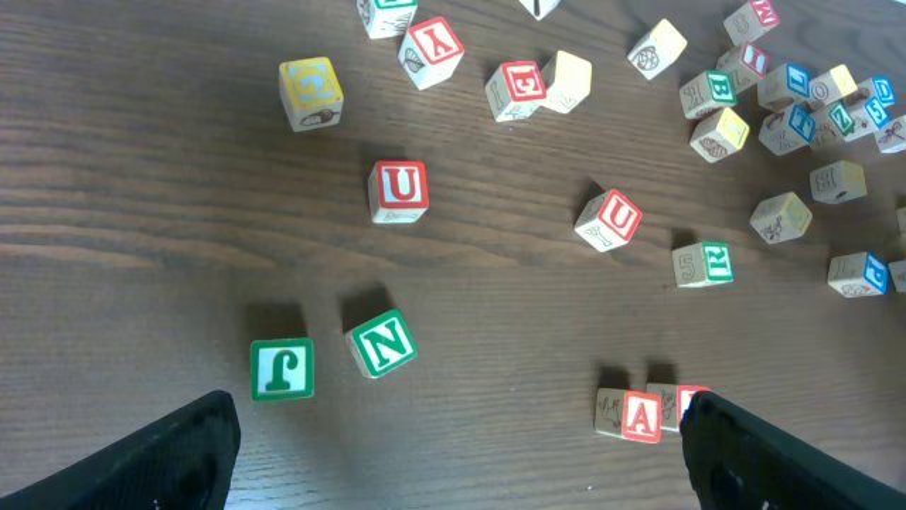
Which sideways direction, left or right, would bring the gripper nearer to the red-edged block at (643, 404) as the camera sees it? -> right
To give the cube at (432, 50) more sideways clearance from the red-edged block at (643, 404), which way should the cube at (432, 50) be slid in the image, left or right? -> left
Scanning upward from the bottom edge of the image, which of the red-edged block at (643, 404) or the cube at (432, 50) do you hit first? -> the red-edged block
